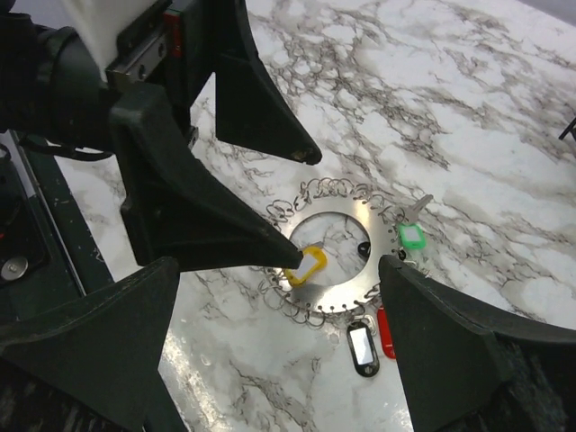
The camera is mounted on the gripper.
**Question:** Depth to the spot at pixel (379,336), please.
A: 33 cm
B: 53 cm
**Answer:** A: 33 cm

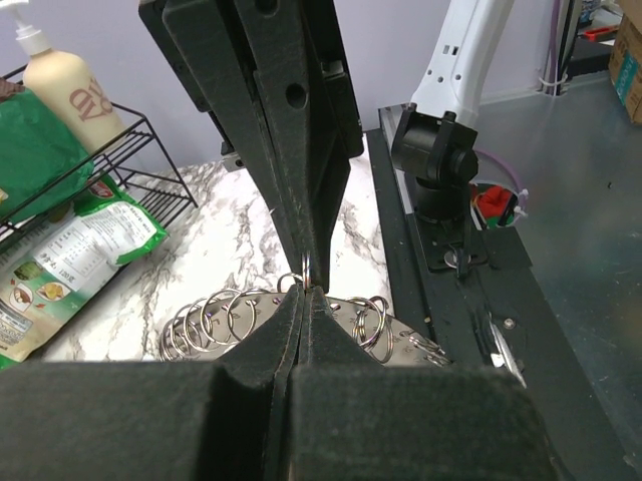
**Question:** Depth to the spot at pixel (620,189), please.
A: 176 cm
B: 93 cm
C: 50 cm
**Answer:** C: 50 cm

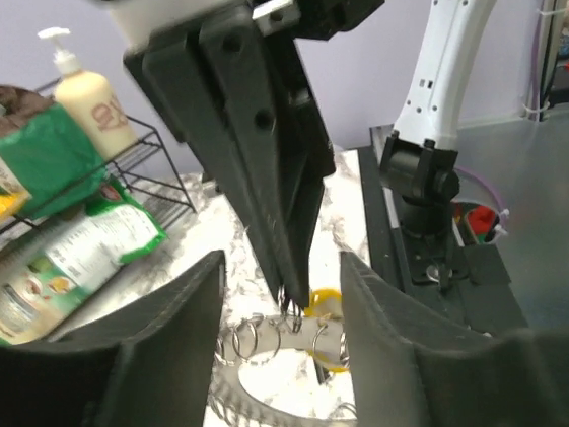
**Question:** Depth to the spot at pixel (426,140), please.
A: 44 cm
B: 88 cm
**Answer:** A: 44 cm

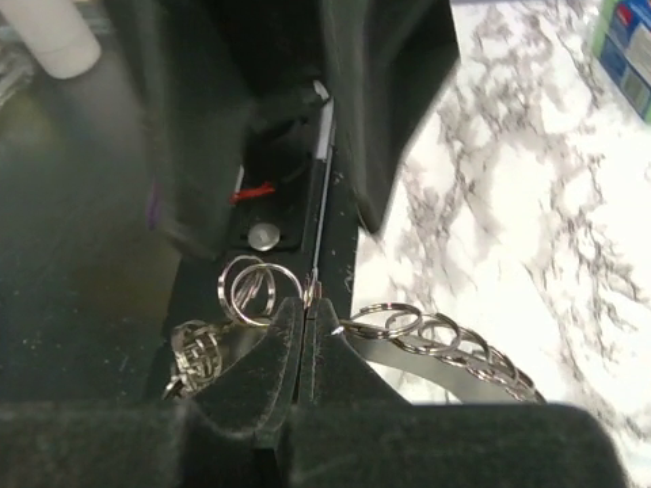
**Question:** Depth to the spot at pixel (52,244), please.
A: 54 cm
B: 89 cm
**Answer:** A: 54 cm

